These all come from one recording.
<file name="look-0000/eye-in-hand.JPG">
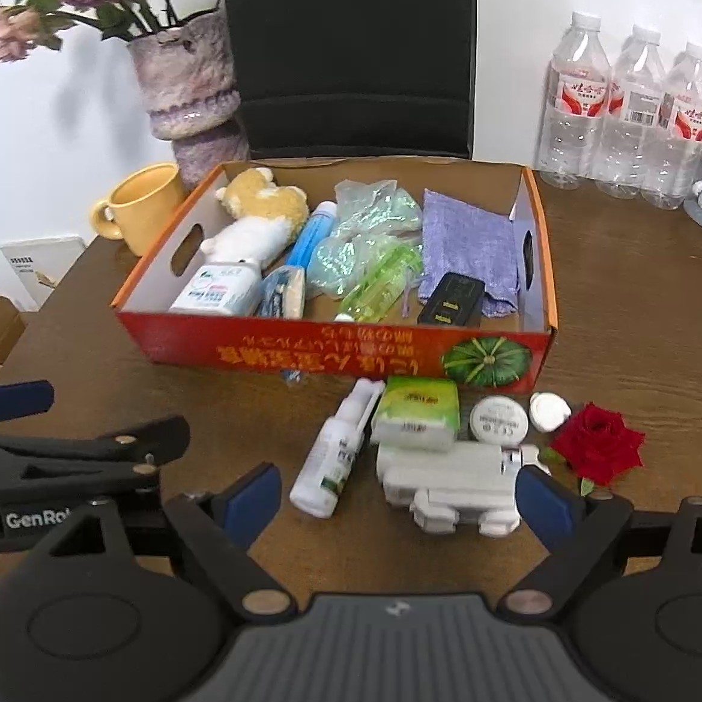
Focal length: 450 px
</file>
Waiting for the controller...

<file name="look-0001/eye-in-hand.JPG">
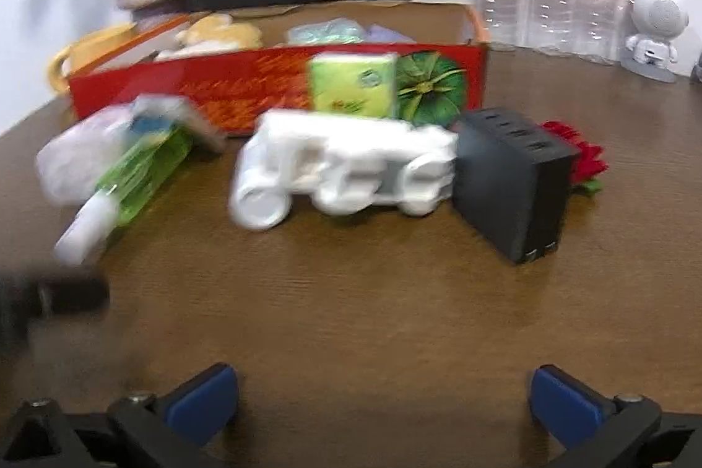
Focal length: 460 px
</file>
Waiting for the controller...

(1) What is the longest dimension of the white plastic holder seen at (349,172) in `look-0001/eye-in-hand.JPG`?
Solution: 4.5 inches
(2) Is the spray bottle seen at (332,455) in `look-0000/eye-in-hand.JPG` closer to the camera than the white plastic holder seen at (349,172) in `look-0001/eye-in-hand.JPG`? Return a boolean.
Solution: false
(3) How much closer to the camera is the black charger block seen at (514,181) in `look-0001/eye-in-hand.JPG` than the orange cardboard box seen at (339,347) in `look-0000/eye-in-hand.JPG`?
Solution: 4.1 inches
